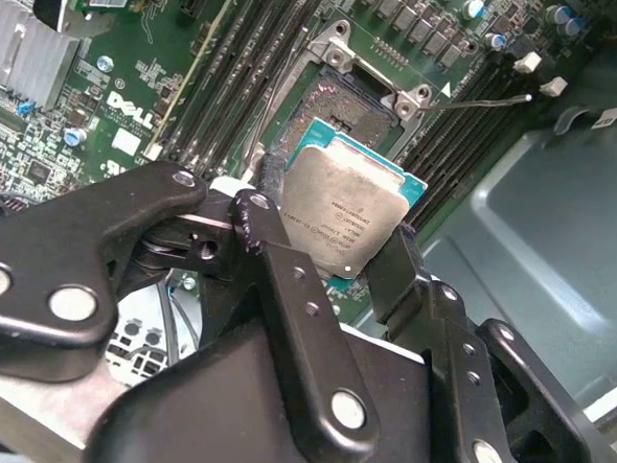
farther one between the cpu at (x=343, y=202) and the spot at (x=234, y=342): cpu at (x=343, y=202)
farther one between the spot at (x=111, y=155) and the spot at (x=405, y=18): spot at (x=111, y=155)
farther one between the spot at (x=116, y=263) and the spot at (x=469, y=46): spot at (x=469, y=46)
